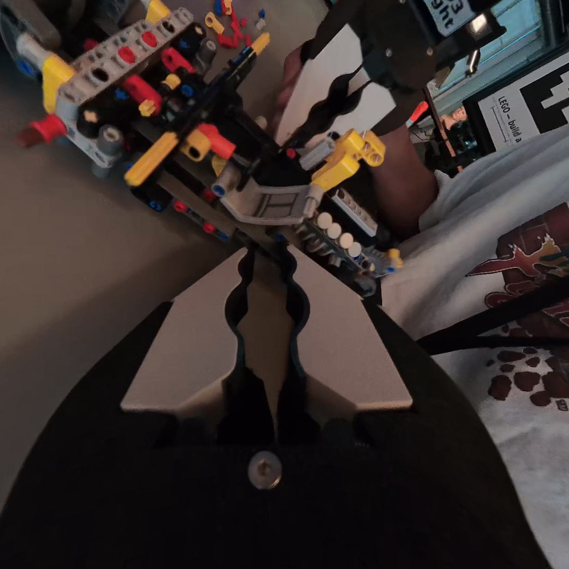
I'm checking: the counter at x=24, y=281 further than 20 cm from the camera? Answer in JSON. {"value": false}
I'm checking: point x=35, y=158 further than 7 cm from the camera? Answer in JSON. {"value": true}
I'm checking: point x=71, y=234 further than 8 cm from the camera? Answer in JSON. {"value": true}
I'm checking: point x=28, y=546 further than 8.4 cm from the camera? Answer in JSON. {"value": false}
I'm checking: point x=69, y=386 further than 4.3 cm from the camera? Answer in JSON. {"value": true}
